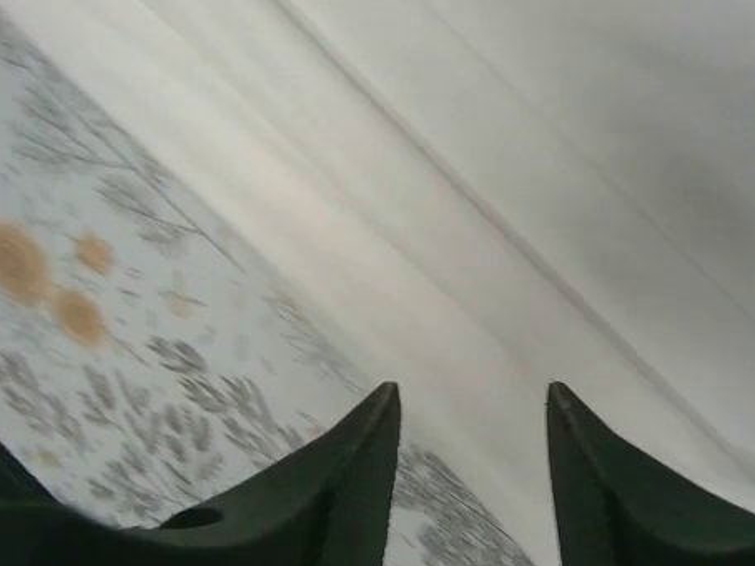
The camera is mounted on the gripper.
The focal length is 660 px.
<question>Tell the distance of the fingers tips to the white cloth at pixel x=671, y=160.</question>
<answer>106 mm</answer>
